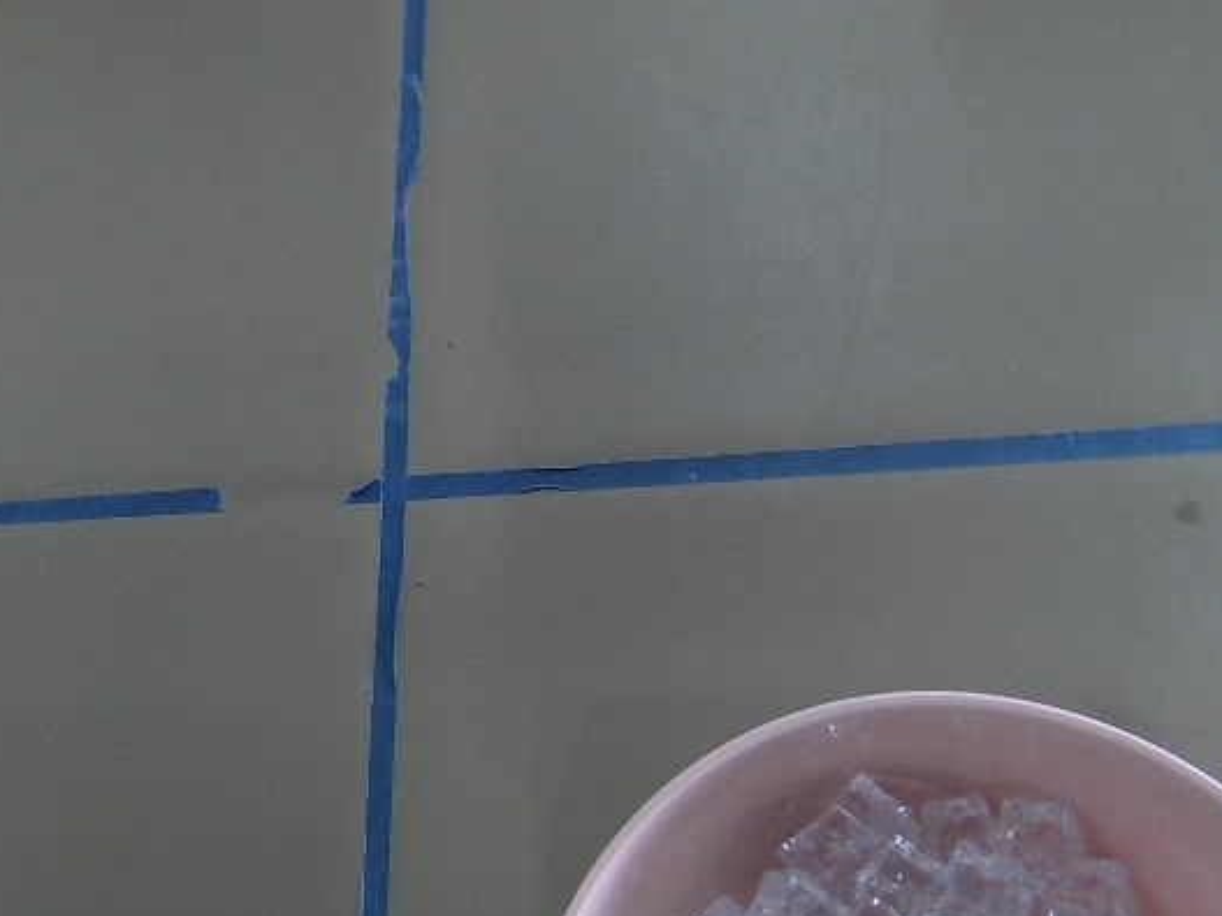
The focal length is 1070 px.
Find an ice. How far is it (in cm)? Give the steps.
Position in the image: (954, 822)
Edge pixels: (924, 832), (993, 822)
Apparent size = √((993 - 924)² + (832 - 822)²) = 70 px
Physical size ≈ 1.9 cm
Distance from the camera = focal length × physical size / apparent size = 1070 × 1.9 / 70 = 29.0 cm
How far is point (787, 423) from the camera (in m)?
0.390
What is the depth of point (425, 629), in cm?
39.8
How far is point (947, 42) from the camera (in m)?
0.414
